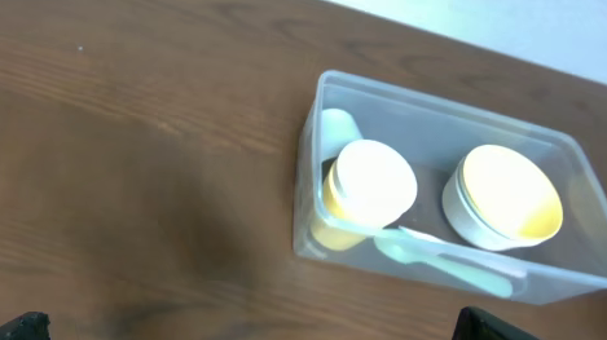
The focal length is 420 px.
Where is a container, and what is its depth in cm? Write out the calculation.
Location: (431, 128)
Edge pixels: (451, 286), (489, 113)
Size in the image = √((489 − 451)² + (286 − 113)²) = 177 px
Actual size ≈ 19.5 cm
Depth = focal length × actual size / size in the image = 420 × 19.5 / 177 = 46.3 cm
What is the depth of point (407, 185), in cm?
36.8
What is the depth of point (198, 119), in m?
0.491
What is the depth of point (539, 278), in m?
0.384
